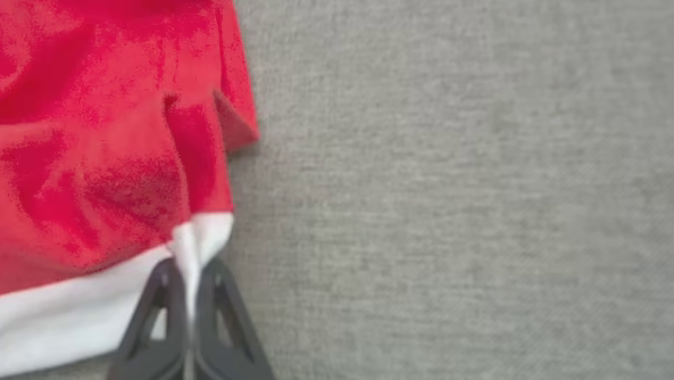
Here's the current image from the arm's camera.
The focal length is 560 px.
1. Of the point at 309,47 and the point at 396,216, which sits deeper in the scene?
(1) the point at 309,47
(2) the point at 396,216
1
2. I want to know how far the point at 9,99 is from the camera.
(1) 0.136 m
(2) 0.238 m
1
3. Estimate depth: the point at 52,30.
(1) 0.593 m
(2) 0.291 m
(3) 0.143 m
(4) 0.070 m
3
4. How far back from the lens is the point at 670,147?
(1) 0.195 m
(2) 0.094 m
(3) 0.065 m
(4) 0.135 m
4
